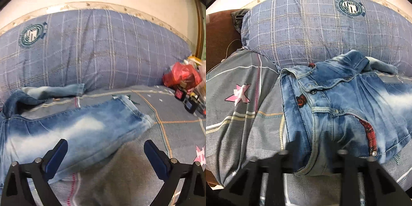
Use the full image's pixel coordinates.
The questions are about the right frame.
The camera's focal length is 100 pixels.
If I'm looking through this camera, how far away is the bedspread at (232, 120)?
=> ~16.2 centimetres
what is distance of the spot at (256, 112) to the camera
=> ~24.2 centimetres
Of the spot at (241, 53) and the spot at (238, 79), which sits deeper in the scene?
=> The spot at (241, 53)
